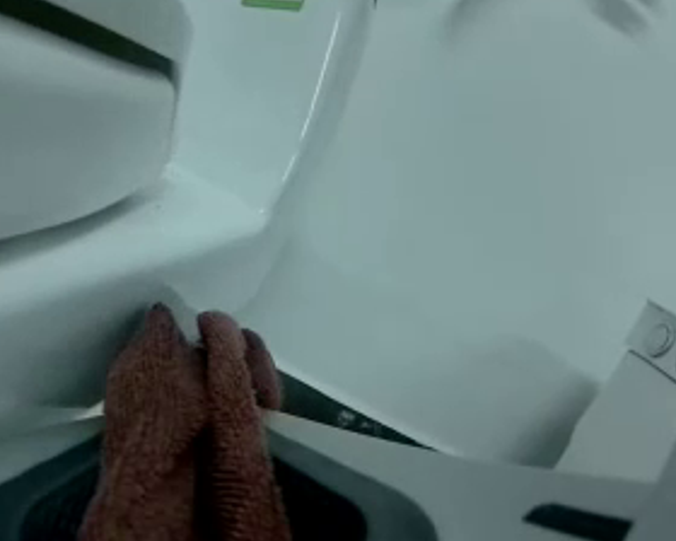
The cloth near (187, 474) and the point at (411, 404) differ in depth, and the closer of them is the cloth near (187, 474).
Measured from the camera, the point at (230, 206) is 19.0 cm away.
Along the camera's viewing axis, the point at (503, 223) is 62.4 cm out.
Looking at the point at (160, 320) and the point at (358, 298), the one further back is the point at (358, 298).
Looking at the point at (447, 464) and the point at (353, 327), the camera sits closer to the point at (447, 464).
